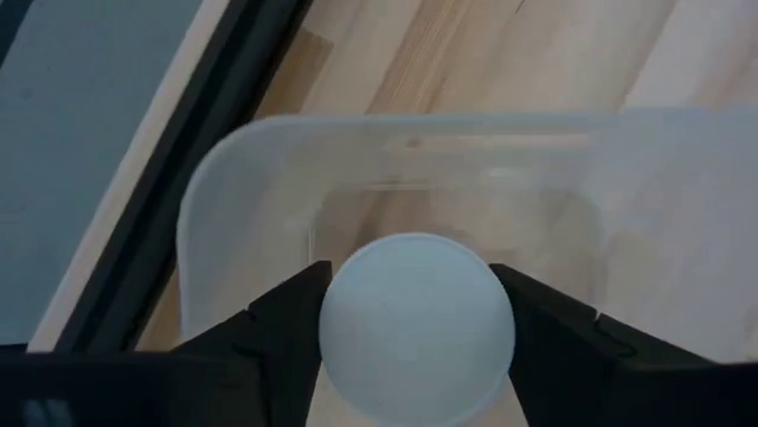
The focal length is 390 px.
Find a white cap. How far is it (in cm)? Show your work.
Position in the image: (417, 332)
Edges: (320, 329), (514, 329)
Span in the image = 514 - 320 = 194 px
Actual span ≈ 4.3 cm
Depth = focal length · actual span / span in the image = 390 · 4.3 / 194 = 8.6 cm
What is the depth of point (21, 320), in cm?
16.2
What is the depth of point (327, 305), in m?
0.086
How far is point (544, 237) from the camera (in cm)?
15.4
